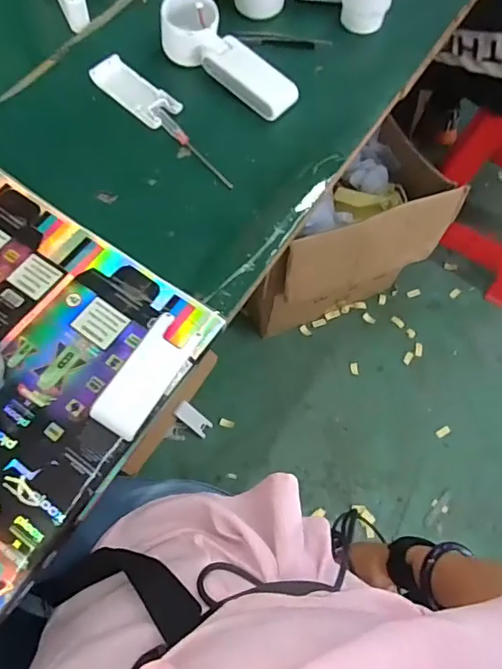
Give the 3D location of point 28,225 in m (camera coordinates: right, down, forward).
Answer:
(-0.211, -0.103, 0.460)

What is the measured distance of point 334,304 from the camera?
4.193ft

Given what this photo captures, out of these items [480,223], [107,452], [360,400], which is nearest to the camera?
[107,452]

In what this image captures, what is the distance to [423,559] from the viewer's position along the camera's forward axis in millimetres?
497

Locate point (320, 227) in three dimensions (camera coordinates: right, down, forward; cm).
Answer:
(12.7, -19.6, 91.6)

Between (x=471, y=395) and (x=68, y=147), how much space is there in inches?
41.93

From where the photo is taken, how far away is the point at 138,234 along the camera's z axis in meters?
0.459

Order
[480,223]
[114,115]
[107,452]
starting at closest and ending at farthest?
[107,452] < [114,115] < [480,223]

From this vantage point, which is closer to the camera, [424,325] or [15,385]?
[15,385]

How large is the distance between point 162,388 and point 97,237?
0.546ft

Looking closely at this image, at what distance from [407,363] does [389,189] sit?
42.7cm

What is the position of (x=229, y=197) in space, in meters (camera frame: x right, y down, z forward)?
(-0.021, -0.133, 0.481)

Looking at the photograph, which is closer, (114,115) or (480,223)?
(114,115)

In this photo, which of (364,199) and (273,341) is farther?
(273,341)

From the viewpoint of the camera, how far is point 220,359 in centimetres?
116.3

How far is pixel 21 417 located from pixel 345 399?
890mm

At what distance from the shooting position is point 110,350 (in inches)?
16.14

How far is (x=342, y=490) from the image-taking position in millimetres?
1103

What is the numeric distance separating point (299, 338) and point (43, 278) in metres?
0.832

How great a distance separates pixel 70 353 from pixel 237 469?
29.84 inches

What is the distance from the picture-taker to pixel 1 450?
37.1 centimetres

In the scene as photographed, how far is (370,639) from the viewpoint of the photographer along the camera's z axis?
0.625 feet

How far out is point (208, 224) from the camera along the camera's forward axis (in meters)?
0.469
